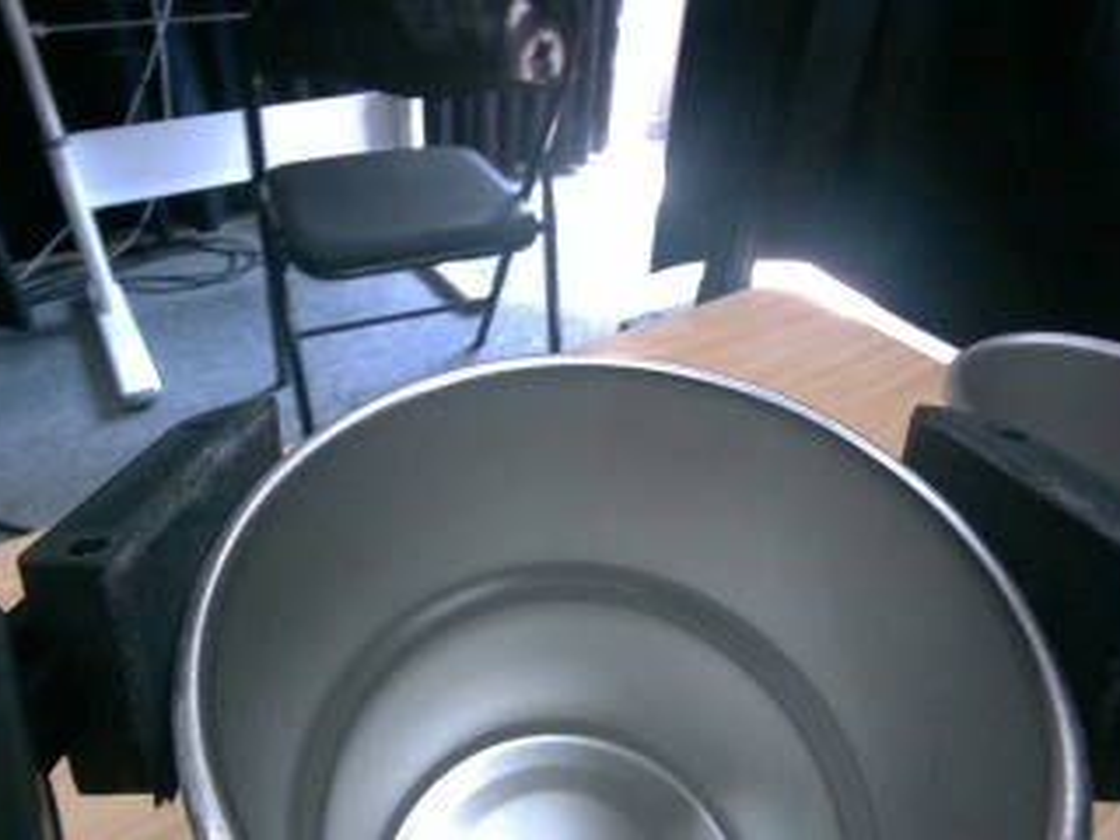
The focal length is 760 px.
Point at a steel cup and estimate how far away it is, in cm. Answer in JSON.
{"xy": [635, 614], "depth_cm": 10.0}
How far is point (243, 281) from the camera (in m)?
1.840
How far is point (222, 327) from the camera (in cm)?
167.6
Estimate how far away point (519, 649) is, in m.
0.101
